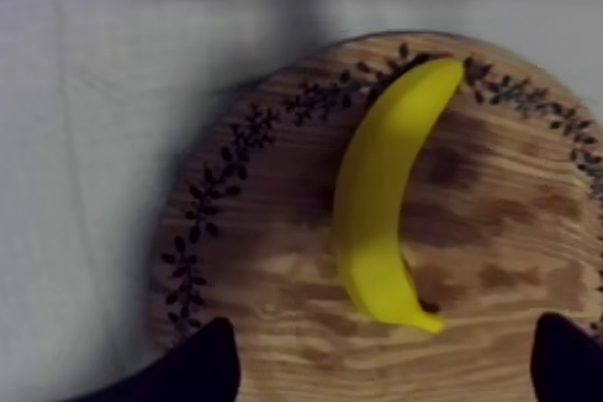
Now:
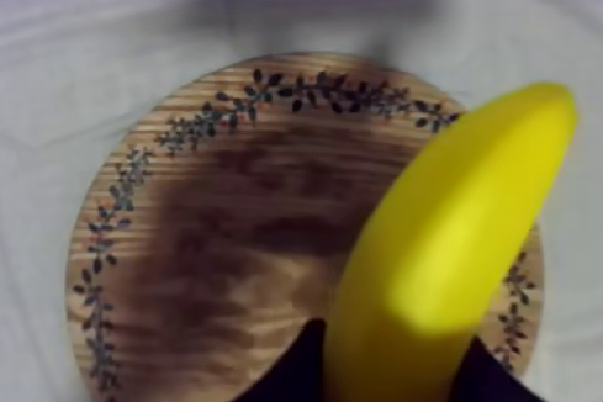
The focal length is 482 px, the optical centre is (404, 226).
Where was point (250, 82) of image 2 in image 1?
[395, 56]
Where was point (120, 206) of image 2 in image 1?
[230, 172]
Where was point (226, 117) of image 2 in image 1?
[365, 90]
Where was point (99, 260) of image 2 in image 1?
[197, 228]
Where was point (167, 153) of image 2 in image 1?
[293, 120]
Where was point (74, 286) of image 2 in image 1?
[163, 254]
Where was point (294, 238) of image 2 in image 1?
[415, 226]
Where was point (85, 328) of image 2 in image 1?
[170, 301]
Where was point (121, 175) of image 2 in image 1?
[237, 138]
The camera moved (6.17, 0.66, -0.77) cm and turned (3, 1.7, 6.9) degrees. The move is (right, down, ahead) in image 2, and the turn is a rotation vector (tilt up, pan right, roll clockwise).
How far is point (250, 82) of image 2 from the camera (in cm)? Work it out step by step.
Match in image 1: (395, 56)
Lens distortion: too large to triangulate
Depth by eye ≈ 24.1 cm
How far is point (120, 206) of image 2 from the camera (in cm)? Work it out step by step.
Match in image 1: (230, 172)
Lens distortion: too large to triangulate
Depth by eye ≈ 22.9 cm
